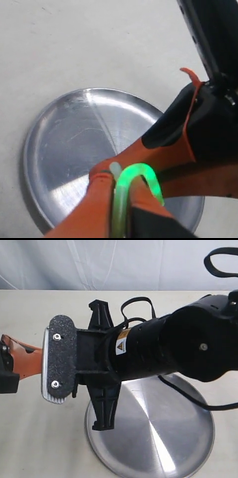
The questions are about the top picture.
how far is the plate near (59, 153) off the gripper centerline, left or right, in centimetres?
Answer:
Left 7.9 cm.
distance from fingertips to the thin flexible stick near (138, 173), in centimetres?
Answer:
Roughly 2.2 cm.
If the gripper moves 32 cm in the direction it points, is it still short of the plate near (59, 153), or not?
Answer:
No.
